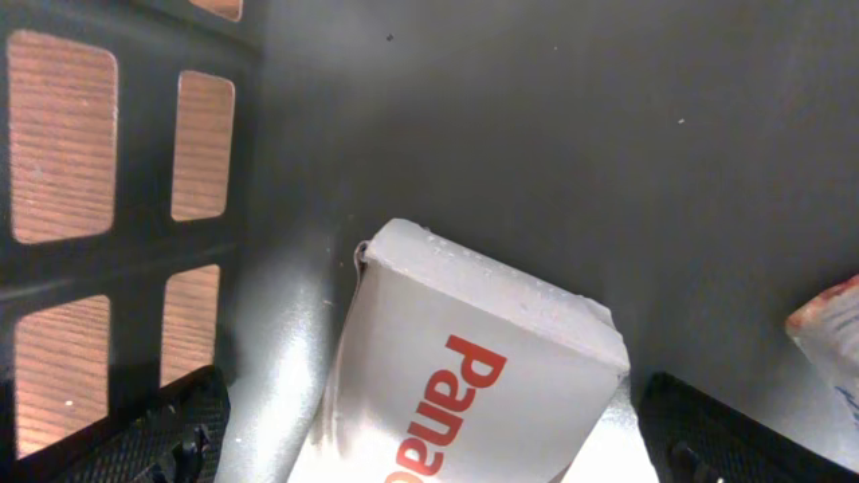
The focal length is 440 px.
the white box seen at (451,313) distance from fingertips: 3.0 centimeters
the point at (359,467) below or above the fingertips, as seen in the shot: below
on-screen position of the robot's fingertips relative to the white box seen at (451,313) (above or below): below
